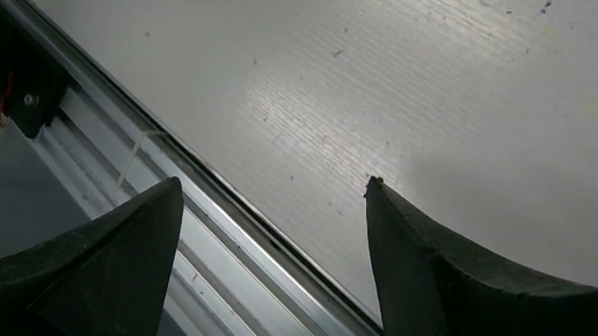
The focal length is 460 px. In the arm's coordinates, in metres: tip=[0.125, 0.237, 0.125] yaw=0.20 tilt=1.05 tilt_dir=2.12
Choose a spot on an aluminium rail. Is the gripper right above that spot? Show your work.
Aluminium rail: at (199, 254)
Going straight down, the gripper lands at: (392, 181)
Error right in the picture ≈ -0.135 m
Error up in the picture ≈ -0.051 m
Picture right, in the arm's axes = (cos(yaw), sin(yaw)) = (cos(0.20), sin(0.20)) = (0.980, 0.199)
Picture up, in the arm's axes = (-sin(yaw), cos(yaw)) = (-0.199, 0.980)
Move = error right × picture right + error up × picture up = -0.135 × (0.980, 0.199) + (-0.051) × (-0.199, 0.980) = (-0.122, -0.077) m
New position = tip + move = (0.125, 0.237) + (-0.122, -0.077) = (0.003, 0.160) m
Length of the move = √((-0.122)² + (-0.077)²) = 0.144 m
Lined up (within 0.02 m)? 0.144 ≥ 0.02, so no
